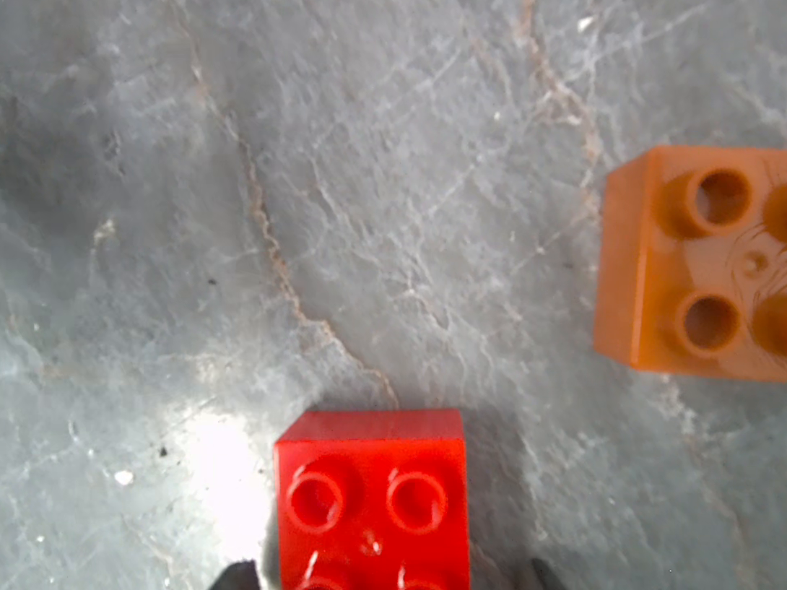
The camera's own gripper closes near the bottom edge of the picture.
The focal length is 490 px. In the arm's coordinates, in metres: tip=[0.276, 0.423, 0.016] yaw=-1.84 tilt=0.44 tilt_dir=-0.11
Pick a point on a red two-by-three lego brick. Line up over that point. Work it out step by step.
Red two-by-three lego brick: at (373, 514)
Going straight down, the gripper lands at: (387, 585)
Gap right in the image ≈ -0.001 m
Gap up in the image ≈ 0.019 m
Image right, in the arm's axes = (cos(yaw), sin(yaw)) = (cos(-1.84), sin(-1.84)) = (-0.266, -0.964)
Image up, in the arm's axes = (-sin(yaw), cos(yaw)) = (0.964, -0.266)
Move = gap right * image right + gap up * image up = -0.001 * (-0.266, -0.964) + 0.019 * (0.964, -0.266) = (0.019, -0.004) m
Goal = tip + move = (0.276, 0.423) + (0.019, -0.004) = (0.295, 0.419) m
Distance to move = sqrt(0.019^2 + (-0.004)^2) = 0.019 m
Lined up to begin with (within 0.02 m)? 0.019 < 0.02, so yes
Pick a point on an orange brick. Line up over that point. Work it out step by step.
Orange brick: at (739, 267)
Going straight down, the gripper lands at: (387, 585)
Gap right in the image ≈ 0.053 m
Gap up in the image ≈ 0.057 m
Image right, in the arm's axes = (cos(yaw), sin(yaw)) = (cos(-1.84), sin(-1.84)) = (-0.266, -0.964)
Image up, in the arm's axes = (-sin(yaw), cos(yaw)) = (0.964, -0.266)
Move = gap right * image right + gap up * image up = 0.053 * (-0.266, -0.964) + 0.057 * (0.964, -0.266) = (0.041, -0.066) m
Goal = tip + move = (0.276, 0.423) + (0.041, -0.066) = (0.317, 0.357) m
Distance to move = sqrt(0.041^2 + (-0.066)^2) = 0.078 m
Lined up to begin with (within 0.02 m)? 0.078 >= 0.02, so no
